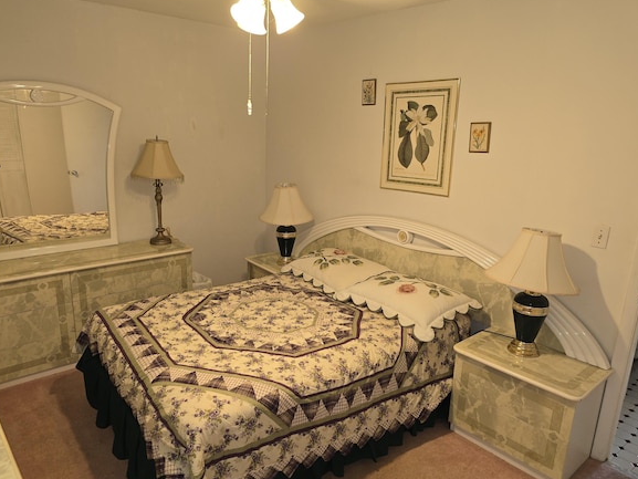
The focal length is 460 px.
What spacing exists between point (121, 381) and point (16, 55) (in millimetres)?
2161

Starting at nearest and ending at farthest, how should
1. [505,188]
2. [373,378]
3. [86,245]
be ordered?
[373,378] < [505,188] < [86,245]

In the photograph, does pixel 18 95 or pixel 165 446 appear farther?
pixel 18 95

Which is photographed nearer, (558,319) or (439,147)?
(558,319)

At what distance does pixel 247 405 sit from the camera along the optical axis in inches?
71.4

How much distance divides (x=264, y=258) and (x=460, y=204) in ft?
5.57

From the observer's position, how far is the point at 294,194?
3.56m

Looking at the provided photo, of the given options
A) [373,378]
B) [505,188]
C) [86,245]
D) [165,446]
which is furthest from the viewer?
[86,245]

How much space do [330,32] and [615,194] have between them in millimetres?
2227

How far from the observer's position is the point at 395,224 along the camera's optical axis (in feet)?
10.4

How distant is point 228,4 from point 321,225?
1.69 metres

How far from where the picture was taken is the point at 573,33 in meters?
2.26

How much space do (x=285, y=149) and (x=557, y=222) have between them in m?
2.30

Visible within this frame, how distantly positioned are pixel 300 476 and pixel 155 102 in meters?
2.77

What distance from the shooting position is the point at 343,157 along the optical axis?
11.5 ft

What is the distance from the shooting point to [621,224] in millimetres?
2215

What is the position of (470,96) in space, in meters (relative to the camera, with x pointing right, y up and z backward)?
(0.87, 0.82, -2.69)

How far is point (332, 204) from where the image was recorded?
3.66 m

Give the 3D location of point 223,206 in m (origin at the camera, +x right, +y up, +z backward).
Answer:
(-0.84, 0.29, -4.04)

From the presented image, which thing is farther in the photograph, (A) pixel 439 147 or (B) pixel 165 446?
(A) pixel 439 147

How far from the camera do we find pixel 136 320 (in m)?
2.44

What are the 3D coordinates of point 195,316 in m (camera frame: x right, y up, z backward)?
(-0.68, -0.42, -2.52)

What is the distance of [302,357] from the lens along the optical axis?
2147 mm
